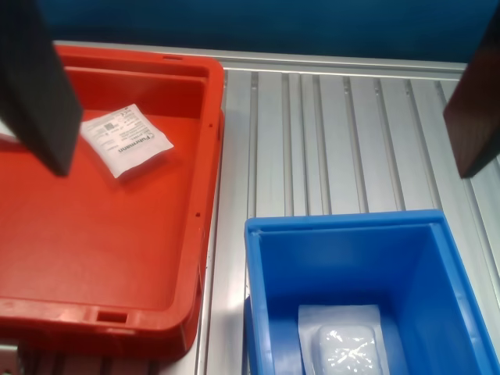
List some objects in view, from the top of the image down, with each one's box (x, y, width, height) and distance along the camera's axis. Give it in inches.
1. red plastic bin: [0, 46, 223, 313]; 17.9 in
2. white paper packet: [80, 104, 93, 73]; 20.1 in
3. white paper packet: [0, 118, 19, 25]; 20.0 in
4. blue plastic bin: [245, 211, 255, 164]; 15.5 in
5. clear plastic blister package: [298, 305, 92, 70]; 15.4 in

